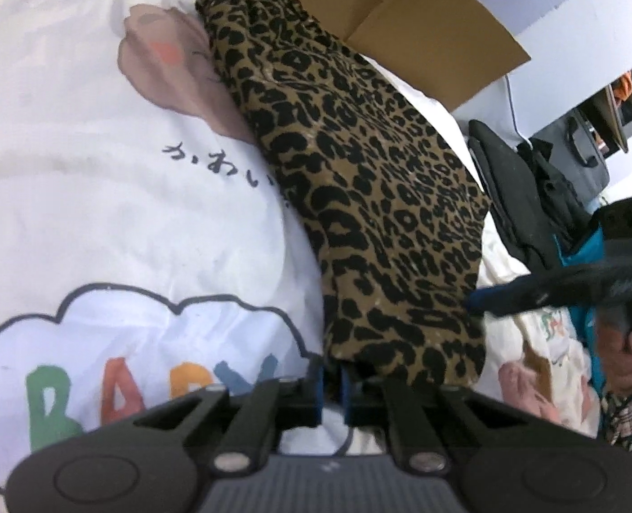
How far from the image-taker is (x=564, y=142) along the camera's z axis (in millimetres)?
717

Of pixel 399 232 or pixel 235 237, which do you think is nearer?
pixel 235 237

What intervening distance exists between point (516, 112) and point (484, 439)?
681 mm

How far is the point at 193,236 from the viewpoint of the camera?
0.164 meters

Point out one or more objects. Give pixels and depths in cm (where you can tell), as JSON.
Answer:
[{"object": "leopard-print garment", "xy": [370, 203]}, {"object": "white printed blanket", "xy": [86, 203], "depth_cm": 13.7}]

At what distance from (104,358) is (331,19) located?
502 millimetres

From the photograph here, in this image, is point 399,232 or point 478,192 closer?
point 399,232

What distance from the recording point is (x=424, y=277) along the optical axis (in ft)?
0.788

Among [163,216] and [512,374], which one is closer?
[163,216]

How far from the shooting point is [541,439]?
5.3 centimetres

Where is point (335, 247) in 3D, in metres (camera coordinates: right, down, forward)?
(0.011, -0.005, 0.187)

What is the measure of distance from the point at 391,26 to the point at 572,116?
676mm

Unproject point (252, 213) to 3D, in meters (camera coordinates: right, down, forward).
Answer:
(-0.037, -0.026, 0.191)

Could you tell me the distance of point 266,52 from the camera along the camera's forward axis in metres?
0.240

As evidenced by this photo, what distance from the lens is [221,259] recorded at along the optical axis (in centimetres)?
16.7

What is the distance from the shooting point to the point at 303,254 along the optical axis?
19.9 cm

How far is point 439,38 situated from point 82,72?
458 millimetres

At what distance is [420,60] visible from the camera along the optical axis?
43.2cm
